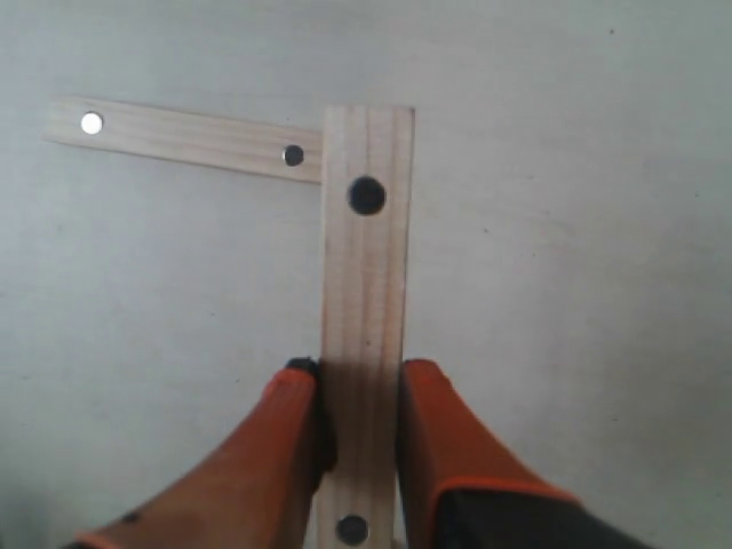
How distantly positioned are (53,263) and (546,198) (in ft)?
0.600

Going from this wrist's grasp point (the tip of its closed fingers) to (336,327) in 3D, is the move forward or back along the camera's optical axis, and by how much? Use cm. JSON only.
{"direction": "back", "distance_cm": 1.9}

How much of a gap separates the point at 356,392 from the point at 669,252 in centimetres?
14.1

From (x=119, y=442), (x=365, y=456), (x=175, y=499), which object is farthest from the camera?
(x=119, y=442)

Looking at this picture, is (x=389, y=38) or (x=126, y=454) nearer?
(x=389, y=38)

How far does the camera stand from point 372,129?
9.4 centimetres

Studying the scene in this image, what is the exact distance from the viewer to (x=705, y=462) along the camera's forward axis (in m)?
0.193

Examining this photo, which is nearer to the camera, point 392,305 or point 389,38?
point 392,305

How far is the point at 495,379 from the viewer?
0.655 feet

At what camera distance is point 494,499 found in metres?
0.063

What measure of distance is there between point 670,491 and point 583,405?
0.041m

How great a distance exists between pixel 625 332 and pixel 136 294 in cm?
17.6

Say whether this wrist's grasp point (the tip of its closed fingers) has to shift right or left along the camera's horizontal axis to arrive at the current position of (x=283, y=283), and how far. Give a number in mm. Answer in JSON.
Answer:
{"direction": "left", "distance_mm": 29}

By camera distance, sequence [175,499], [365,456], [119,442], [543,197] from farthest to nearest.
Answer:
1. [119,442]
2. [543,197]
3. [365,456]
4. [175,499]

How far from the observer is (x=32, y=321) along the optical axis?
21.8 cm

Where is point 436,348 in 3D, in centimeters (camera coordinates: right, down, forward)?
(2.6, 3.5, 20.1)

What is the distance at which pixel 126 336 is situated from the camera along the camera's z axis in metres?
0.214

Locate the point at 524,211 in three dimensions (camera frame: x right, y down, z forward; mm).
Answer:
(55, -14, 195)

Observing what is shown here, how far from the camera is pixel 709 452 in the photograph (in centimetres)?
19.3

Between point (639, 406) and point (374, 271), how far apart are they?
14.2cm

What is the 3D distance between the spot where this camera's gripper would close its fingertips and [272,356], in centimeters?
9.4

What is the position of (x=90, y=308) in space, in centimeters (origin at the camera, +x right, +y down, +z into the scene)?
(-10.3, 2.2, 21.5)

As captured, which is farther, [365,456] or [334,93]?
[334,93]

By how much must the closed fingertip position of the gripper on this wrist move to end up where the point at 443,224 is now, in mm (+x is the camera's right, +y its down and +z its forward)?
(28, -41, 78)

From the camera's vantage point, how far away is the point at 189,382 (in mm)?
212

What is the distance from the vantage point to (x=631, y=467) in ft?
0.643

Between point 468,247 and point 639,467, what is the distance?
9.5 centimetres
